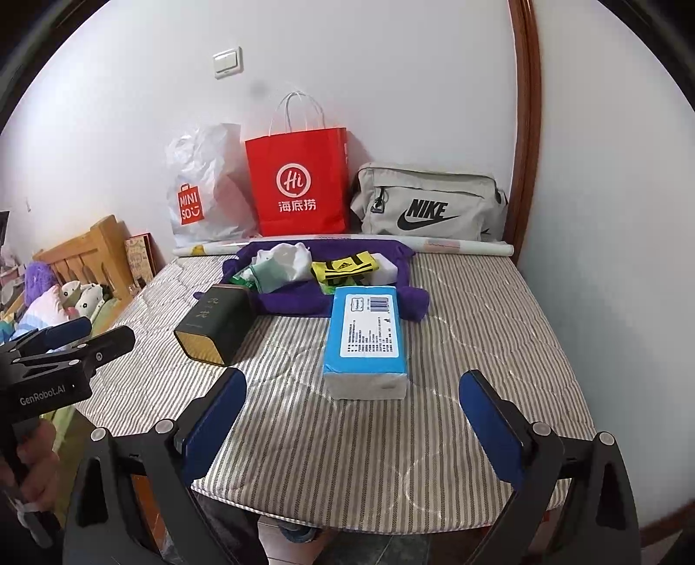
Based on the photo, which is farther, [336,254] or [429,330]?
[336,254]

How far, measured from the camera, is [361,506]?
20.2 cm

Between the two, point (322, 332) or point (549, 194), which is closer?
point (322, 332)

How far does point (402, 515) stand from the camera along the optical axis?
7.51 inches

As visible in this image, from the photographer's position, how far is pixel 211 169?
532mm

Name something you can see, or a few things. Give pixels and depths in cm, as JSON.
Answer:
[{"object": "blue tissue pack", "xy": [367, 337], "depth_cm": 30.6}]

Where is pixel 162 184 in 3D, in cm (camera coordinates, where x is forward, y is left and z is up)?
(68.6, 65.3, 38.1)

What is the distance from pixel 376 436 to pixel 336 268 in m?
0.282

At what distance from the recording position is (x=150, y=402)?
286 millimetres

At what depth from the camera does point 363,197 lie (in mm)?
612

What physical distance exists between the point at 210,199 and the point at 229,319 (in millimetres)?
373

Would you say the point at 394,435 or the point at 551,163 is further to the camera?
the point at 551,163

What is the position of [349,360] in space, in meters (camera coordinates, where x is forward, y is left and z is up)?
(0.280, 0.003, -0.069)

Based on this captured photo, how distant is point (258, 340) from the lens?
39.1 cm

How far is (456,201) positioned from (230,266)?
51.2 centimetres

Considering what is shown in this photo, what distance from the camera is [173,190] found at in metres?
0.559

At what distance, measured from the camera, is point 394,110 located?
55.6 centimetres

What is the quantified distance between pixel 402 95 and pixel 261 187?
16.88 inches
